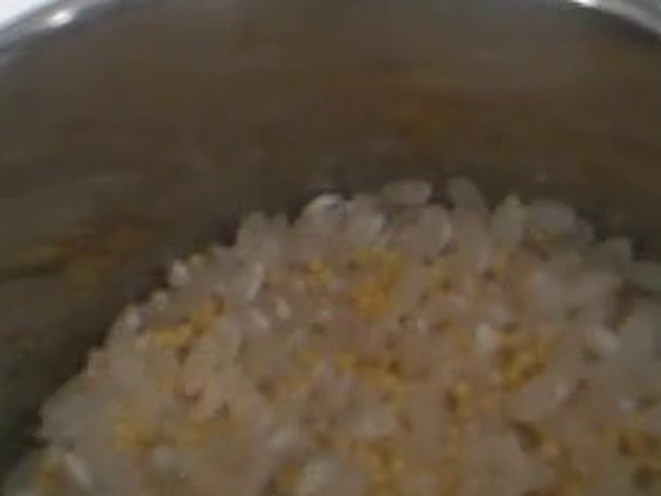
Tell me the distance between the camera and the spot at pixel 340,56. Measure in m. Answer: 0.110
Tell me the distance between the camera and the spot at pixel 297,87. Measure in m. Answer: 0.113
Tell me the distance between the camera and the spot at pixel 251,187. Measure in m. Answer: 0.121
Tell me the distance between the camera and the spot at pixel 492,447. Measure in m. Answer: 0.093
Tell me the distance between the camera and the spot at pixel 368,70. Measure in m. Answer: 0.111
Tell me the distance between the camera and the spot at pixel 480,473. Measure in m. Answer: 0.089
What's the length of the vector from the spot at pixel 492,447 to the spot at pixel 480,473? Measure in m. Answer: 0.005
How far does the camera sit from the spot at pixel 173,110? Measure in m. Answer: 0.112
